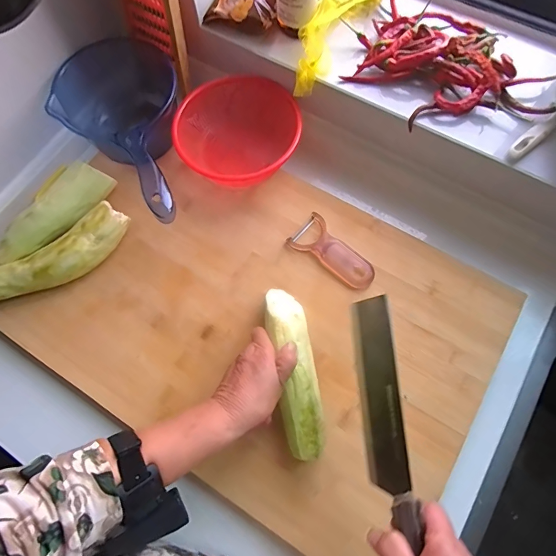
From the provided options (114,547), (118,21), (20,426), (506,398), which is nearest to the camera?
(114,547)

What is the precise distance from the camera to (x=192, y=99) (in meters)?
0.546

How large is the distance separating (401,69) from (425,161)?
8.40 inches

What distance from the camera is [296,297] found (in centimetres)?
50.0

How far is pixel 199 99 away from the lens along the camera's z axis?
1.802 feet

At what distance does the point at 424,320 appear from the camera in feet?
1.568

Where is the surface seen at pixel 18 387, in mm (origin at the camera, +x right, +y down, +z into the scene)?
(-420, 177, 606)

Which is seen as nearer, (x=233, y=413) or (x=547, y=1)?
(x=233, y=413)

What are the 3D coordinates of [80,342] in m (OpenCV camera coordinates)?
(-0.252, 0.082, 0.479)

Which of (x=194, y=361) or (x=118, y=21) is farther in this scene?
(x=118, y=21)

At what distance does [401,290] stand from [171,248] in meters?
0.317

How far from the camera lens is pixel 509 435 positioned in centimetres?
45.1

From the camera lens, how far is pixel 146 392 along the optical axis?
0.467 metres

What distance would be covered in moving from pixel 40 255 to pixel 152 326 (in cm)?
16.7

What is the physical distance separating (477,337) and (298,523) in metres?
0.306

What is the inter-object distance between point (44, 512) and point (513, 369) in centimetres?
52.3

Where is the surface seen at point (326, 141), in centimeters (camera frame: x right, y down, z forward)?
(7.9, -22.6, 61.8)

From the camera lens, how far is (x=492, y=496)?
434 millimetres

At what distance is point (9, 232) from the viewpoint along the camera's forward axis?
0.486 m

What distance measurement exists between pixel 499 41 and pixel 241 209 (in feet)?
1.326

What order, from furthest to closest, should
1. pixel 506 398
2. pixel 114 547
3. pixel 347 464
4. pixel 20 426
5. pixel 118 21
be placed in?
1. pixel 20 426
2. pixel 118 21
3. pixel 506 398
4. pixel 347 464
5. pixel 114 547

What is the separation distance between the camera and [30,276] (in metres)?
0.476

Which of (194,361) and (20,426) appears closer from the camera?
(194,361)
